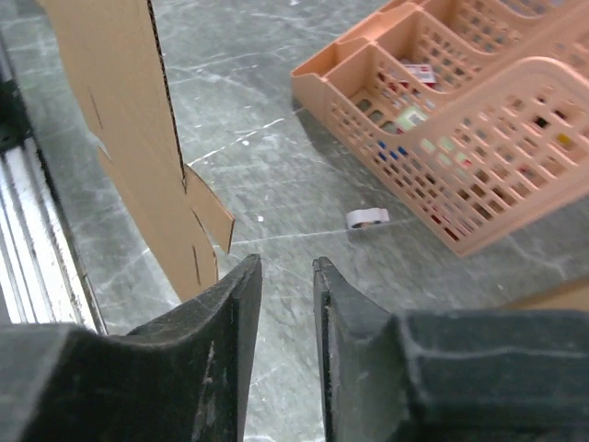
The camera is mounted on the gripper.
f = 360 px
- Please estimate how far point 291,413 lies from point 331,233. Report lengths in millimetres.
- 209 millimetres
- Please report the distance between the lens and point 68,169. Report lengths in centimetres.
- 49.3 centimetres
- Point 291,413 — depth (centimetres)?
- 39.2 centimetres
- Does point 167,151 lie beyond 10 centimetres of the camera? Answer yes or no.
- yes
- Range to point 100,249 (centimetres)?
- 45.6 centimetres
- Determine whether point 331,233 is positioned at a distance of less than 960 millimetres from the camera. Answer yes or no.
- yes
